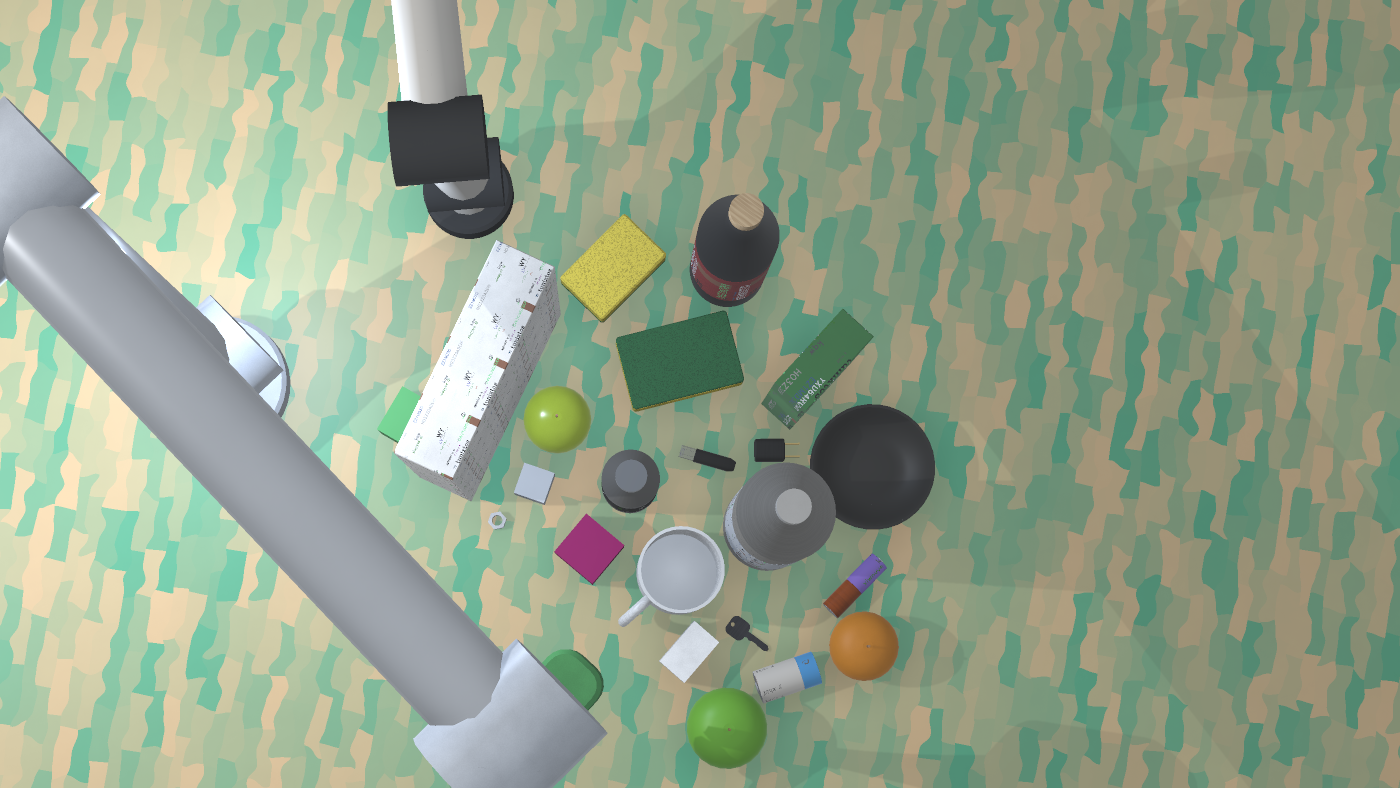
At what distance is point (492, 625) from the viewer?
214.3 cm

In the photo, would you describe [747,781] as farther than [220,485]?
Yes

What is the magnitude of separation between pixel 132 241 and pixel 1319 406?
1202mm

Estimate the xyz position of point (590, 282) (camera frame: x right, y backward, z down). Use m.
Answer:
(-0.108, -2.157, -0.110)

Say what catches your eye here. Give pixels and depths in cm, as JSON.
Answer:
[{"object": "mug", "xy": [677, 573], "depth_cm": 215.3}, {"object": "block", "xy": [688, 651], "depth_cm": 211.5}]

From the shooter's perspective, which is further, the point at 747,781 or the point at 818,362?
the point at 747,781

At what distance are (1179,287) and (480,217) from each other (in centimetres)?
70.8

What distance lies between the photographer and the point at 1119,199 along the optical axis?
2221 mm

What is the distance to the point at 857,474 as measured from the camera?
2172 millimetres

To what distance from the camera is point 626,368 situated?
2.149 meters

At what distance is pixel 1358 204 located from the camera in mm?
2231

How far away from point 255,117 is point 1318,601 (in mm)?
1170

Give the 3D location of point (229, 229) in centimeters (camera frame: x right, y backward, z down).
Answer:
(-46.9, -217.7, -16.4)

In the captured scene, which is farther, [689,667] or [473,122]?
[689,667]

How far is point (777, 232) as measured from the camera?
2.006 metres

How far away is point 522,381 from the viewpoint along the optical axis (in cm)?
210.6

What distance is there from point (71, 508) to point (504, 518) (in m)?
0.424

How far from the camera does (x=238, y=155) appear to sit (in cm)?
218.6
